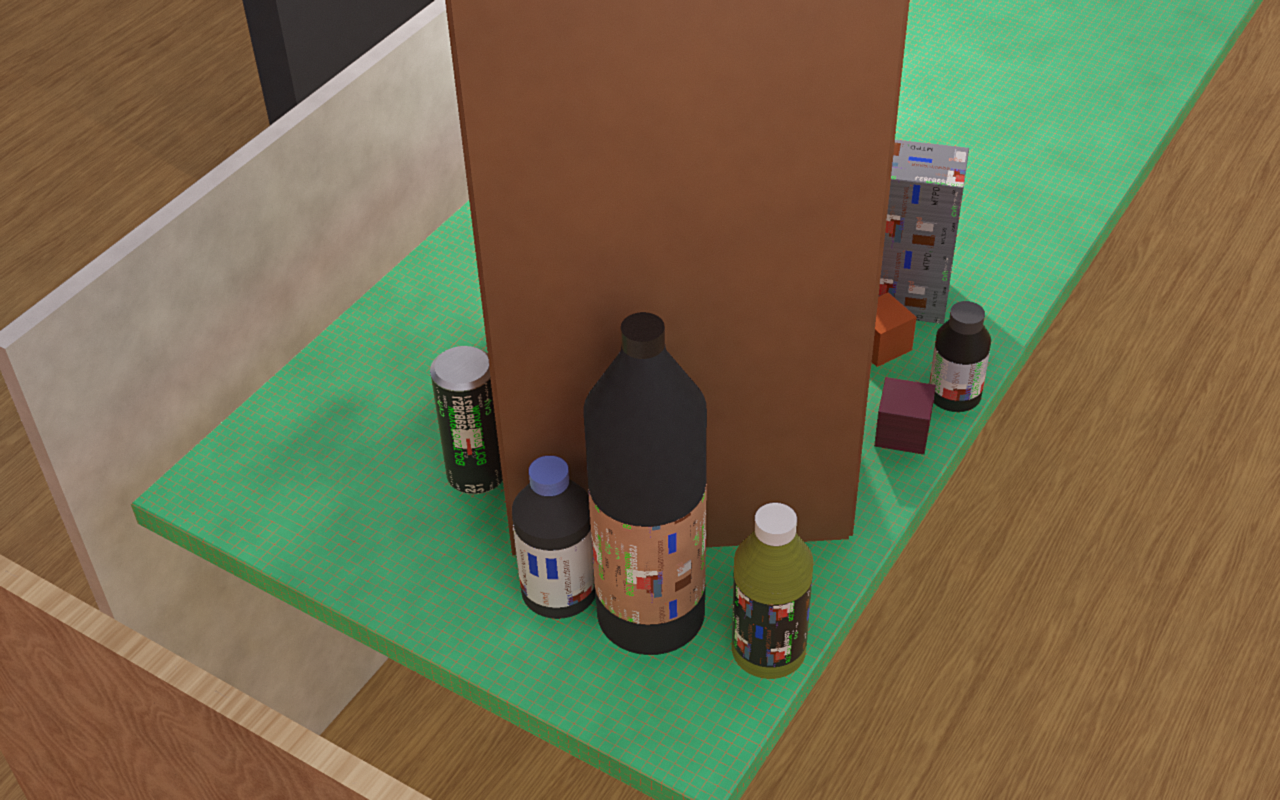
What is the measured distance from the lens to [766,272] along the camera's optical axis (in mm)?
1158

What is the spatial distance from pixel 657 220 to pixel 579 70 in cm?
13.3

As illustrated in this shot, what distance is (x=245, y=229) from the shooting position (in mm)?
1545

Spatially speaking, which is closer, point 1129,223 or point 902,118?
point 902,118

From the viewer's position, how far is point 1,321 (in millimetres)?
2595

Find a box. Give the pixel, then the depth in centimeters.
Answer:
[923, 226], 148.3 centimeters

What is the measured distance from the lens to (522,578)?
130.5 cm

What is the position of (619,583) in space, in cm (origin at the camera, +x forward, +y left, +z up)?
(123.6, 1.6, -14.0)

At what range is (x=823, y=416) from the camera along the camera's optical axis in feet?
4.15

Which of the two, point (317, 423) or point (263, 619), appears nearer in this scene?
point (317, 423)

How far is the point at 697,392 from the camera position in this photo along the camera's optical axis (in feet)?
3.77

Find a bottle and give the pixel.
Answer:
(554, 541)

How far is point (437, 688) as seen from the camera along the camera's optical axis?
207.1cm

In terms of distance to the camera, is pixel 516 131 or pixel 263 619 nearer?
pixel 516 131

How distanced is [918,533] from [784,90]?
50.38 inches

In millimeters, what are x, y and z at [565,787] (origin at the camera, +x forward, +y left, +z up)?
(1964, 90, -468)

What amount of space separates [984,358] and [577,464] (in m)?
0.39

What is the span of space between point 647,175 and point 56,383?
0.61 m

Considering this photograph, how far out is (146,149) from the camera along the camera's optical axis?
291.9cm
